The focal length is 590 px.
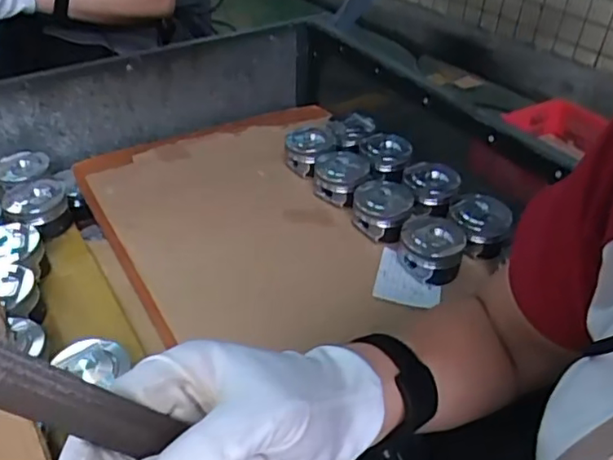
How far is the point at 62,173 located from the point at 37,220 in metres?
0.208

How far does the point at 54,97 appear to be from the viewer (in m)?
0.920

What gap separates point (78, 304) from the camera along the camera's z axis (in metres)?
0.715

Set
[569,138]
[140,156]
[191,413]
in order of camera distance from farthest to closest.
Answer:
[569,138] > [140,156] > [191,413]

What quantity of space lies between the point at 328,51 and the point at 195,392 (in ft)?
3.154

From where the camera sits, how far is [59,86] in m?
0.918

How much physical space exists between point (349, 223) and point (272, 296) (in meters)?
0.185

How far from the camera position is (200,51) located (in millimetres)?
996

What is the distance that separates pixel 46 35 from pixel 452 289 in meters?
0.838

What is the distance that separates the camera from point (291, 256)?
79.8 cm

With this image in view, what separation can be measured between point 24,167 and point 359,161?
507 millimetres

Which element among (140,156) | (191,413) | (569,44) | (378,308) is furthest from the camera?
(569,44)

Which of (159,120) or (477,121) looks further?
(159,120)

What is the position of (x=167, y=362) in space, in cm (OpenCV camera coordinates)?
(-6.0, 5.7, 25.2)

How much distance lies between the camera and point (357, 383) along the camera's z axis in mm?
284

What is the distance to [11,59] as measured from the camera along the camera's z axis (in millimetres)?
1170

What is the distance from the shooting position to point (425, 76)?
2.412m

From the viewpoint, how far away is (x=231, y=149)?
40.79 inches

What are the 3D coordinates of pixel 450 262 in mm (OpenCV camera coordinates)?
(182, 41, 760)

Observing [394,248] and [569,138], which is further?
[569,138]

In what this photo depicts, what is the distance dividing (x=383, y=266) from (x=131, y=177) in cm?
44.1

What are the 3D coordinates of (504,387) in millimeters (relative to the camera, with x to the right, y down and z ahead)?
(131, 104, 397)
